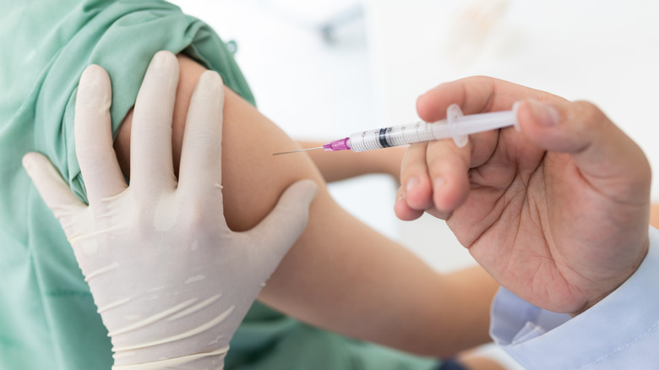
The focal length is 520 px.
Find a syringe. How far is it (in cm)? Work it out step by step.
Pixel: (422, 131)
Edges: (274, 155), (515, 116)
Apparent size = sqrt((515 - 274)**2 + (155 - 116)**2) = 244 px
Actual size ~ 13.0 cm
Distance = focal length * actual size / apparent size = 520 * 13.0 / 244 = 27.7 cm
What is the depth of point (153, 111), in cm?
32.6
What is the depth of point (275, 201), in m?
0.38
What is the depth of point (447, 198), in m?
0.24
